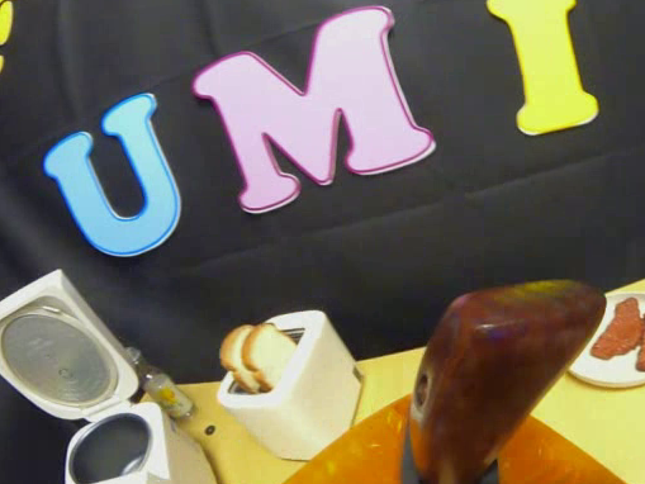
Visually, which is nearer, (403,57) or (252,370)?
(252,370)

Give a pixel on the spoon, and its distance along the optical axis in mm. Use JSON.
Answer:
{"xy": [501, 371], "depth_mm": 61}

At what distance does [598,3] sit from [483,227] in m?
0.553

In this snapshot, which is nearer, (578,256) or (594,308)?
(594,308)

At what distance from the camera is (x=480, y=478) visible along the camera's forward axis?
7.8cm

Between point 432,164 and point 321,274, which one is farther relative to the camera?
point 321,274

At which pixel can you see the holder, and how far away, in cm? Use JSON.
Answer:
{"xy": [292, 384], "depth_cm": 47.5}

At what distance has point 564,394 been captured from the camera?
426 millimetres

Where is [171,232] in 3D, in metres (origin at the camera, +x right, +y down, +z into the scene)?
(-0.298, -0.016, 0.755)

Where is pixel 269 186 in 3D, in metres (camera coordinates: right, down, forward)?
(-0.096, -0.106, 0.701)

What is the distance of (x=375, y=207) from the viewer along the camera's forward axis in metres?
0.694

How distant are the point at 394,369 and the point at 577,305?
2.066ft

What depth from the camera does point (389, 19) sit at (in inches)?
22.82

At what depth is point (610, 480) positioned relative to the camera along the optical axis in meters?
0.063

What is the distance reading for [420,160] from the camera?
0.658 m

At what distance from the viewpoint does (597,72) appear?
0.553 m

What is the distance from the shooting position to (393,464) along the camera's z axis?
94 millimetres

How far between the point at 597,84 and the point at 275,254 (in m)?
0.697

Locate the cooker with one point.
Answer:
(121, 473)

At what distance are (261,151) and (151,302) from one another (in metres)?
0.438
